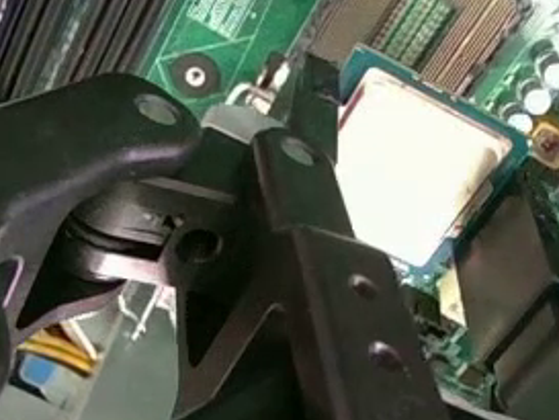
distance camera the bare socket @ <414, 7> 184 mm
Distance between the cpu @ <414, 156> and the bare socket @ <414, 7> please 52 mm
Tell me the distance from the camera to the cpu @ <414, 156>. 147 mm
In this picture, how far from the camera is the spot at <345, 257>? 91 mm
